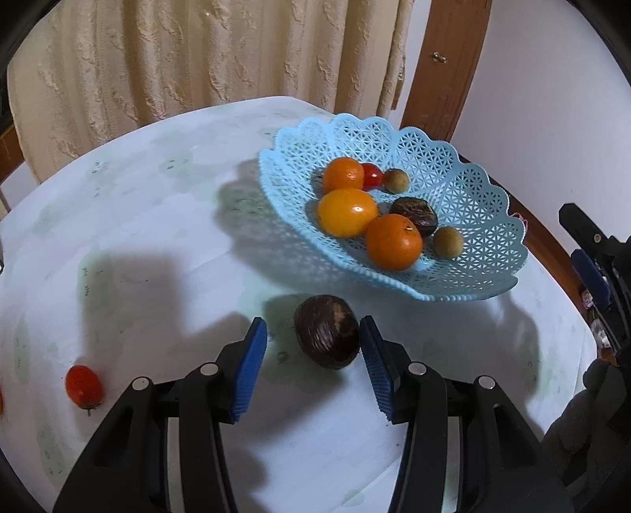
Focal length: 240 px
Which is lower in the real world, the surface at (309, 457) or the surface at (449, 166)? The surface at (309, 457)
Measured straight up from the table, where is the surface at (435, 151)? 4.3 cm
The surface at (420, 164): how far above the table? 2.6 cm
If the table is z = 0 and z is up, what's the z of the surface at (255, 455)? 0.0 cm
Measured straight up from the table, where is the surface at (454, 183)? 2.8 cm
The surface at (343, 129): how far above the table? 4.2 cm
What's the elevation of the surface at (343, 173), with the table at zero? 3.4 cm
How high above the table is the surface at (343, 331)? 2.8 cm
